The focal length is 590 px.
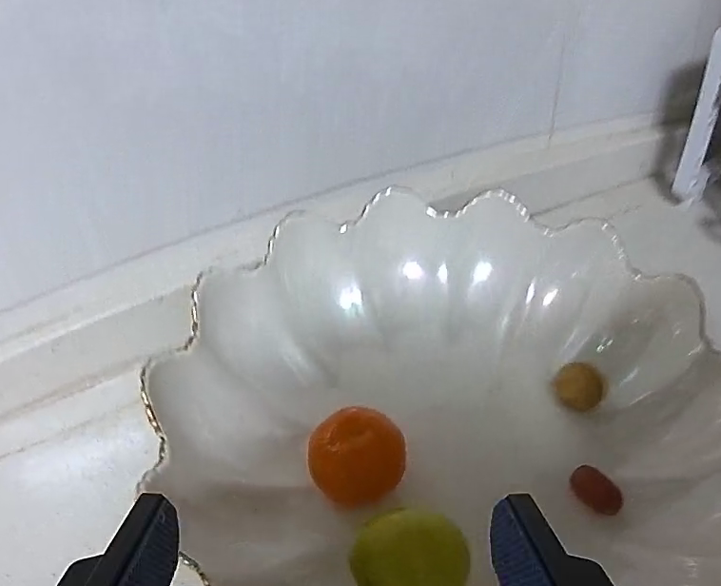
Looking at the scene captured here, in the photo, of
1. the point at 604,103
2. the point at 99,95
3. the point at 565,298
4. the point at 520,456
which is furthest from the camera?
the point at 604,103

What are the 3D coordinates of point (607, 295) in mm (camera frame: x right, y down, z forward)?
(140, -1, 311)

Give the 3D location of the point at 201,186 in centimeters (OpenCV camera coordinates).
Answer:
(-8.7, -6.0, 31.2)

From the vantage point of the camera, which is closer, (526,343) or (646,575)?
(646,575)

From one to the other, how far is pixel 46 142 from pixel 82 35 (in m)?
0.056

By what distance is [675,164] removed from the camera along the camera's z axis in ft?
1.647

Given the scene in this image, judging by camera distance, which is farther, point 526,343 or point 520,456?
point 526,343

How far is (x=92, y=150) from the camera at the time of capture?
266mm

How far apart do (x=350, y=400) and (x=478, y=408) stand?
69 mm

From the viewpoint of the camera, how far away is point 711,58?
0.364 meters

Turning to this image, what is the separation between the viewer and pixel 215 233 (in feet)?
1.100

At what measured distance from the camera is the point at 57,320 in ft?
1.000

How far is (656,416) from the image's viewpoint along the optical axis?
0.899 ft

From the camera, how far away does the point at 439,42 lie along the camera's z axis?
33.0 cm

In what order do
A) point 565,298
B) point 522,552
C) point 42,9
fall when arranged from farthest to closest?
1. point 565,298
2. point 42,9
3. point 522,552

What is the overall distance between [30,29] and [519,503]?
263 millimetres

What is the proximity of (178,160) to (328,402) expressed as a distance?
153 millimetres

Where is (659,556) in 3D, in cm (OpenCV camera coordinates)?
(13.7, 11.4, 21.9)

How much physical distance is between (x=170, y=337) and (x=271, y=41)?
182 mm

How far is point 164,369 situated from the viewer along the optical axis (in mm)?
245

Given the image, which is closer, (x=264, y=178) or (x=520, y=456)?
(x=520, y=456)

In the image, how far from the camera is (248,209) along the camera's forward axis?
0.338 meters

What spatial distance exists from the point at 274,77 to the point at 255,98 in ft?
0.050
